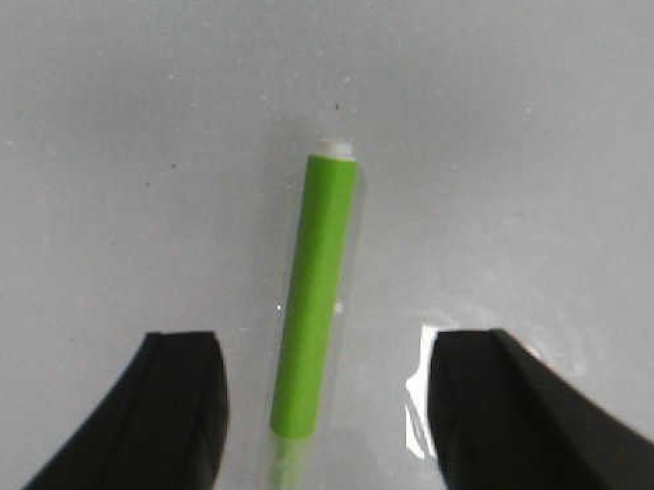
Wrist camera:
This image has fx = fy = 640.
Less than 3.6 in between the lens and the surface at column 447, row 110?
no

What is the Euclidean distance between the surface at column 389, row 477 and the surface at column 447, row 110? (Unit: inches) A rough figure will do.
about 5 in

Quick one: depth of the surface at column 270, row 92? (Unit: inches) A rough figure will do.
about 8 in

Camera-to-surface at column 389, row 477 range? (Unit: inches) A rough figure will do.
about 9 in

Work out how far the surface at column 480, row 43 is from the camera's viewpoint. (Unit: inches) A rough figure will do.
about 8 in

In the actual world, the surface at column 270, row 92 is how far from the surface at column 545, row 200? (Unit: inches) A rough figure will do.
about 4 in

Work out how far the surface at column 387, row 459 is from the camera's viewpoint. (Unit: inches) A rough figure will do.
about 9 in

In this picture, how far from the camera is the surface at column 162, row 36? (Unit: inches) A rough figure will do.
about 8 in

